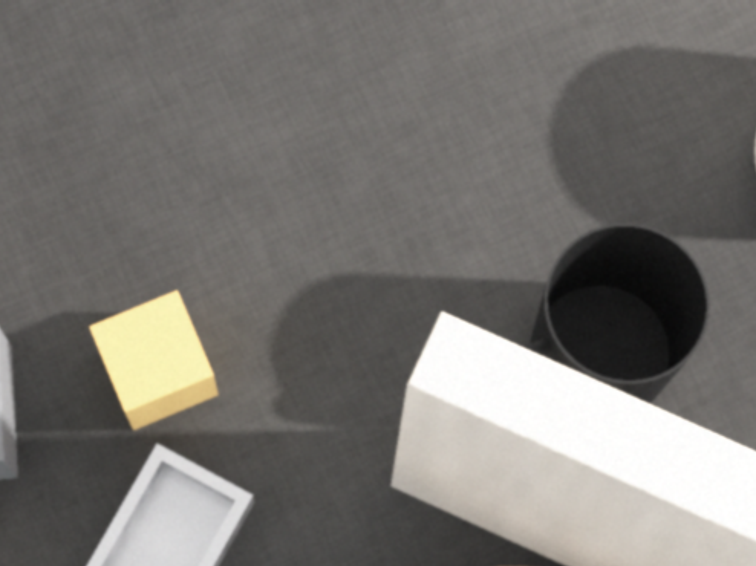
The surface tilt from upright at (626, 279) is 1°.
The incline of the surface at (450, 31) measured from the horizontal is 0°.
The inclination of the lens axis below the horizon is 75°.
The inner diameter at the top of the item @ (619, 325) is 7.4 centimetres.
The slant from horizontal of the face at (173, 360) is 0°.
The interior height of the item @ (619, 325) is 10.1 centimetres.
